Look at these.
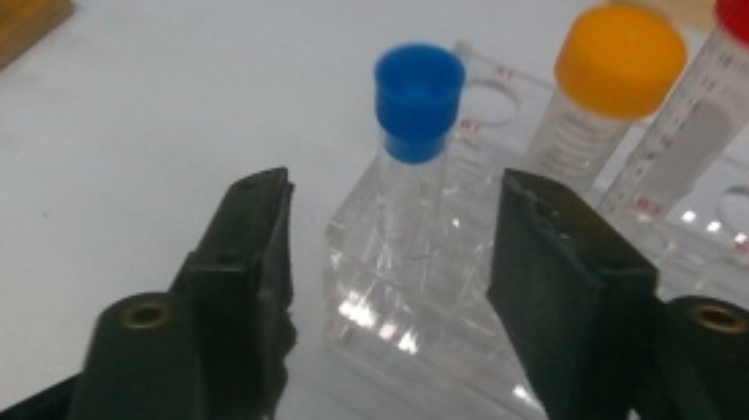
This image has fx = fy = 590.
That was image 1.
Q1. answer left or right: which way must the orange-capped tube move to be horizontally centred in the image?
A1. left

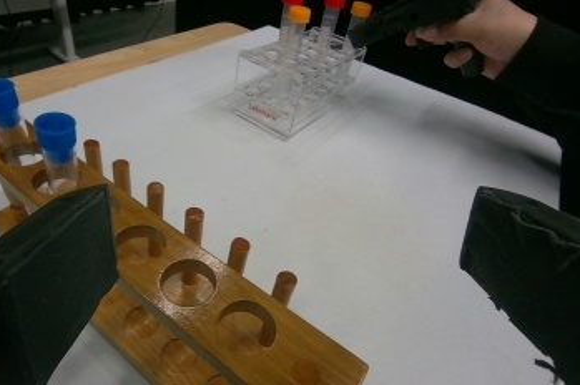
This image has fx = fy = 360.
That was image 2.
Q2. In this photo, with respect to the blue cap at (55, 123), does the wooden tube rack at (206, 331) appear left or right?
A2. right

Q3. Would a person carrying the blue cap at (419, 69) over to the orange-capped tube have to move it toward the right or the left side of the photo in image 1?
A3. right

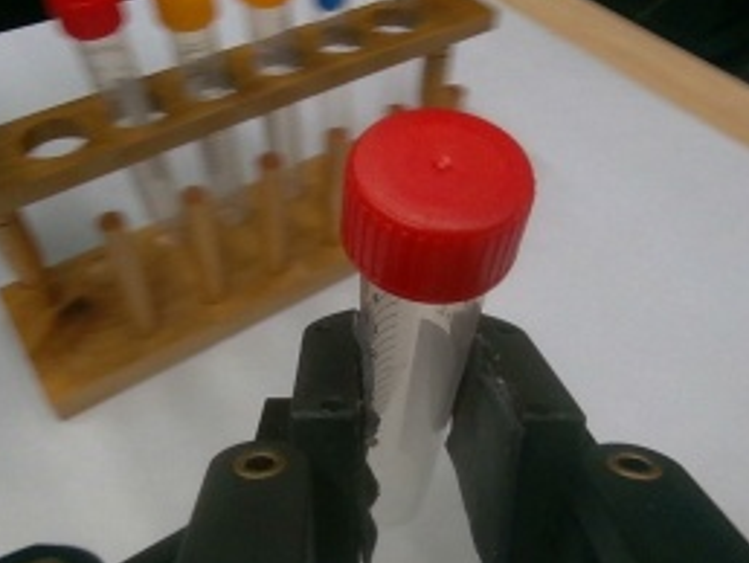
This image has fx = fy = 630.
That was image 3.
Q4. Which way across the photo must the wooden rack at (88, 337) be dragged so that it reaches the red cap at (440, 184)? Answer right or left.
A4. right

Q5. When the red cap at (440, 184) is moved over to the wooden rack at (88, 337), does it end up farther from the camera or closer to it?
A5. farther

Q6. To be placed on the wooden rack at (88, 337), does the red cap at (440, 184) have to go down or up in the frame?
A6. down

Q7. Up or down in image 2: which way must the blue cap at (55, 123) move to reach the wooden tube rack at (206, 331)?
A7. down

